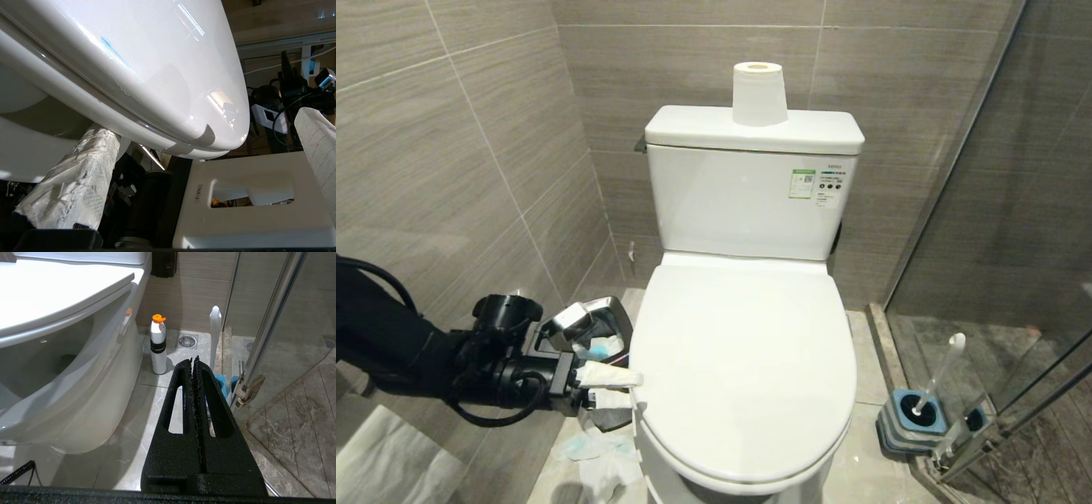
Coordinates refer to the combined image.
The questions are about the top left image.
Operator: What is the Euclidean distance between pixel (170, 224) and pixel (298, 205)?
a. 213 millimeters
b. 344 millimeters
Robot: a
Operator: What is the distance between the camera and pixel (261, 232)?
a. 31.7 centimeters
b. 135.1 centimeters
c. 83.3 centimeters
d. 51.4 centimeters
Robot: a
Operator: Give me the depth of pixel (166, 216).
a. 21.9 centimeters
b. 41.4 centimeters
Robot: b
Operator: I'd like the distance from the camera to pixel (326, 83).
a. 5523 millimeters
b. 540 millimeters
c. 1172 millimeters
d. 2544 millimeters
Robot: b
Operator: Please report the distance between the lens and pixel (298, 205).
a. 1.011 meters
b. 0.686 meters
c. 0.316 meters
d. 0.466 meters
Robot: c
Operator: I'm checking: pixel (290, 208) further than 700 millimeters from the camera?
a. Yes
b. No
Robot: b
